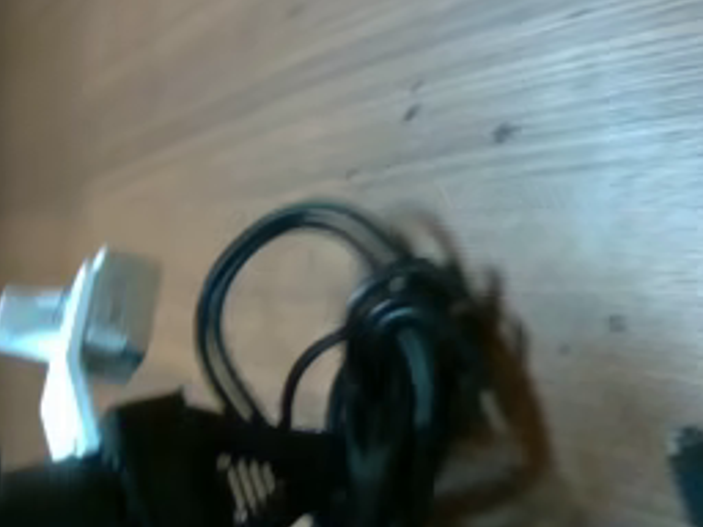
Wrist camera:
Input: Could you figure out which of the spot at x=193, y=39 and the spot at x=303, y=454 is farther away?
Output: the spot at x=193, y=39
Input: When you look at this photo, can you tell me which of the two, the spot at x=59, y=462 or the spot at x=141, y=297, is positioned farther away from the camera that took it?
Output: the spot at x=141, y=297
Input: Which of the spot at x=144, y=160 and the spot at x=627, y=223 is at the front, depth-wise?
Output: the spot at x=627, y=223
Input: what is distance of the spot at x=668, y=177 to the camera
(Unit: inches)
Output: about 10 in
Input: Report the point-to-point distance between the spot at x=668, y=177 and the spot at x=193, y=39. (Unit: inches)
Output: about 13 in
